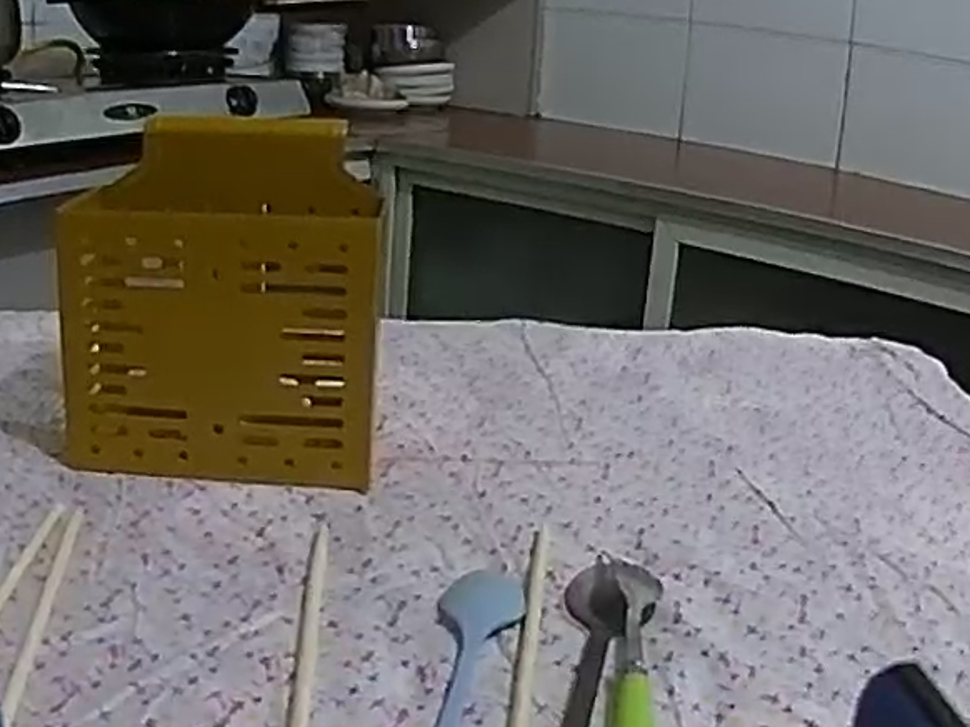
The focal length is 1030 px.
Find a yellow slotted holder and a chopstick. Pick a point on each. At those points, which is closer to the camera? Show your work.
Yellow slotted holder: at (220, 280), depth ≈ 46.1 cm
Chopstick: at (314, 589), depth ≈ 39.9 cm
Depths: 39.9 < 46.1
Answer: chopstick
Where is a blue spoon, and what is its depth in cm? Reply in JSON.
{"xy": [480, 604], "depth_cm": 39.3}
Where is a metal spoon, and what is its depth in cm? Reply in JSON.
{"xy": [590, 597], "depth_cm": 40.0}
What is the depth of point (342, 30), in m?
2.120
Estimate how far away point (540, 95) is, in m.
2.132
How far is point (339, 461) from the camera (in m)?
0.489
